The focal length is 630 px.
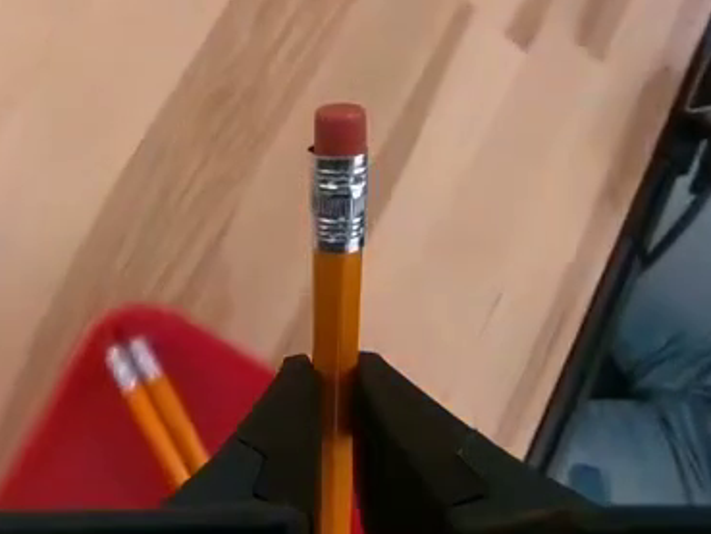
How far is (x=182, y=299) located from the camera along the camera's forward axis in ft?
0.81

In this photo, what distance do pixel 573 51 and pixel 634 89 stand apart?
49 mm

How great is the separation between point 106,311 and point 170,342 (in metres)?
0.03

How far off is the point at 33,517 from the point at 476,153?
307 mm

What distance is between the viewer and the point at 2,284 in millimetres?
213

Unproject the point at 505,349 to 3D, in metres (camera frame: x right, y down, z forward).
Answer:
(0.074, 0.042, 0.325)

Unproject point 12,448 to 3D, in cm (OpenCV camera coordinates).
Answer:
(-12.5, 6.6, 21.2)

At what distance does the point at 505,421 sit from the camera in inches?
12.72

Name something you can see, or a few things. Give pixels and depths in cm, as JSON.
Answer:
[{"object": "pencil", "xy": [336, 311], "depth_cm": 9.4}]

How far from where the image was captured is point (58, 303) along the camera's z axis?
8.74 inches

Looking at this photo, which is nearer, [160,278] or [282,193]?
[160,278]

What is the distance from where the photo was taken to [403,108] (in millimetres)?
301

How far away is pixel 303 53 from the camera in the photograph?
0.28 meters

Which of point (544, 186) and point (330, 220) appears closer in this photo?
point (330, 220)

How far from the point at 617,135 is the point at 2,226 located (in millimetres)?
320

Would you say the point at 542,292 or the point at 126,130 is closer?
the point at 126,130

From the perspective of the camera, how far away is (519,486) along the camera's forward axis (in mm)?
64

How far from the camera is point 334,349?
0.318ft
